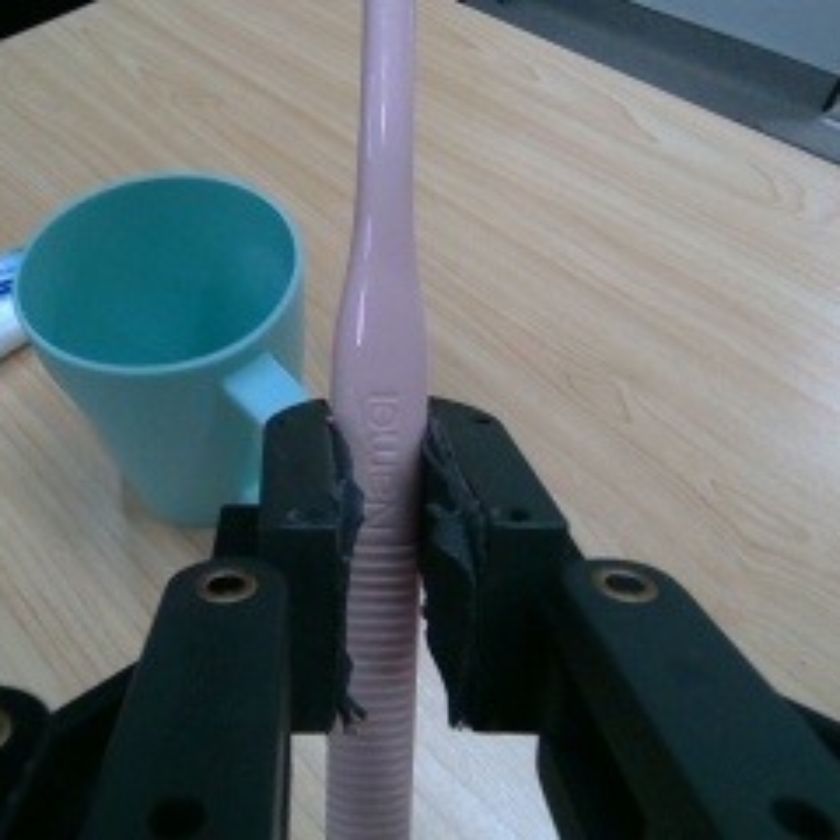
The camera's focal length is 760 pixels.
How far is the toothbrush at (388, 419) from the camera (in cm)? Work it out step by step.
Physical size ≈ 1.1 cm
Opposite edges: (333, 419), (424, 420)
Apparent size = √((424 - 333)² + (420 - 419)²) = 91 px
Depth = focal length · physical size / apparent size = 760 · 1.1 / 91 = 9.2 cm
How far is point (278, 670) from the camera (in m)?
0.06
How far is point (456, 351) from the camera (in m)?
0.33
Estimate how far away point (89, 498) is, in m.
0.30
